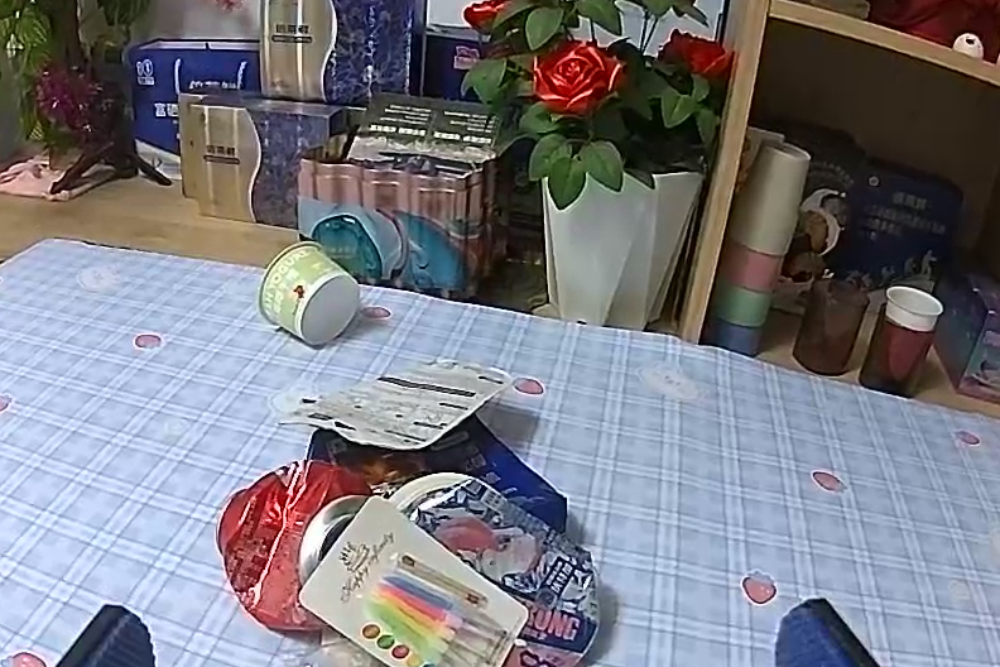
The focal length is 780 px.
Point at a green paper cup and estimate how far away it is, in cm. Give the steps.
Pixel: (312, 292)
Edge pixels: (270, 263), (345, 331)
Apparent size = √((345 - 270)² + (331 - 263)²) = 101 px
True size ≈ 9.2 cm
Distance from the camera = focal length · true size / apparent size = 780 · 9.2 / 101 = 71.0 cm
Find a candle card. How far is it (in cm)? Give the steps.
Pixel: (423, 599)
Edge pixels: (372, 656), (453, 555)
Apparent size = √((453 - 372)² + (656 - 555)²) = 129 px
True size ≈ 6.8 cm
Distance from the camera = focal length · true size / apparent size = 780 · 6.8 / 129 = 41.1 cm
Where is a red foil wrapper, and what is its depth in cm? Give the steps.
Pixel: (278, 538)
Edge pixels: (252, 617), (313, 459)
Apparent size = √((313 - 252)² + (617 - 459)²) = 169 px
True size ≈ 9.9 cm
Distance from the camera = focal length · true size / apparent size = 780 · 9.9 / 169 = 45.7 cm
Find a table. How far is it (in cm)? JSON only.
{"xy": [783, 498], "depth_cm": 57.5}
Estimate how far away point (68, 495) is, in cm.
50.0
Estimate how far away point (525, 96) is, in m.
0.694
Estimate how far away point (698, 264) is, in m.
0.720
